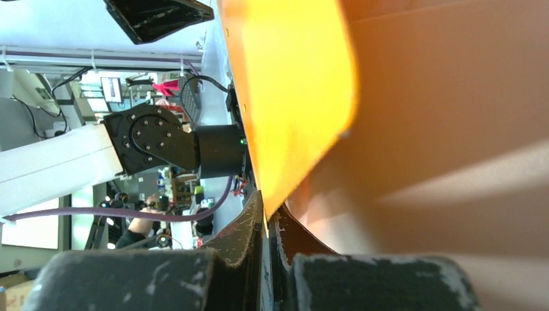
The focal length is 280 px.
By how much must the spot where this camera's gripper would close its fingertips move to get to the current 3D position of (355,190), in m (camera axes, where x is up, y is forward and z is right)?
(0.002, 0.013, 0.050)

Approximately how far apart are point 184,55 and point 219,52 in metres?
0.201

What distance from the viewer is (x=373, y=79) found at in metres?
0.141

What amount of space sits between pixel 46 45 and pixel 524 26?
27.65 inches

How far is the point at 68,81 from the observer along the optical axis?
576 millimetres

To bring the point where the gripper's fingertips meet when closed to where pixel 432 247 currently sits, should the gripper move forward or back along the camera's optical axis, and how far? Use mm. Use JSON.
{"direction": "back", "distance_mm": 32}

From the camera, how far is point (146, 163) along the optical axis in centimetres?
28.2

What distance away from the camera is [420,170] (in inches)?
4.70

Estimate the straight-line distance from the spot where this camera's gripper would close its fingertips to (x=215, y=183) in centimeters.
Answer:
46.9

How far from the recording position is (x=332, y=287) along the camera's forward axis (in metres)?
0.031

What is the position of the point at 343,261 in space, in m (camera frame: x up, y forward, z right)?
(-0.012, 0.033, 0.008)

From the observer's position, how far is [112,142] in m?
0.272

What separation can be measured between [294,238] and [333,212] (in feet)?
0.356

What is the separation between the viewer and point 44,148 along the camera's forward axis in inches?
10.01

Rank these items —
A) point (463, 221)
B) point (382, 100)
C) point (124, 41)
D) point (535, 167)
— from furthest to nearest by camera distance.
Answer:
1. point (124, 41)
2. point (382, 100)
3. point (463, 221)
4. point (535, 167)

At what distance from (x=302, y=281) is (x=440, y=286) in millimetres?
15

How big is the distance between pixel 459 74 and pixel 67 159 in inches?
12.12

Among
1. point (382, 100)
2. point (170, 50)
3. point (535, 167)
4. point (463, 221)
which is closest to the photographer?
point (535, 167)

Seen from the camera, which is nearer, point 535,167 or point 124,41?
point 535,167

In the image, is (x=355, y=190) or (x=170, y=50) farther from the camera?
(x=170, y=50)

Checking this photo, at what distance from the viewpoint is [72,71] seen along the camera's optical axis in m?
0.571

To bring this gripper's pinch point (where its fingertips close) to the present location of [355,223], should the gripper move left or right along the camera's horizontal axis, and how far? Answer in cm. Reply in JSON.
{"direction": "right", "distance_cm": 5.1}

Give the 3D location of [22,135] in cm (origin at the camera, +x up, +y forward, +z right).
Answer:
(4.7, 60.0, -54.7)

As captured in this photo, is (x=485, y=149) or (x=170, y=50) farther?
(x=170, y=50)

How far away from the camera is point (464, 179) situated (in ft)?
0.334

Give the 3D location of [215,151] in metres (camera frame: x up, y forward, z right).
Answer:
(0.006, 0.307, -0.064)

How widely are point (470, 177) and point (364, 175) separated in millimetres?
58
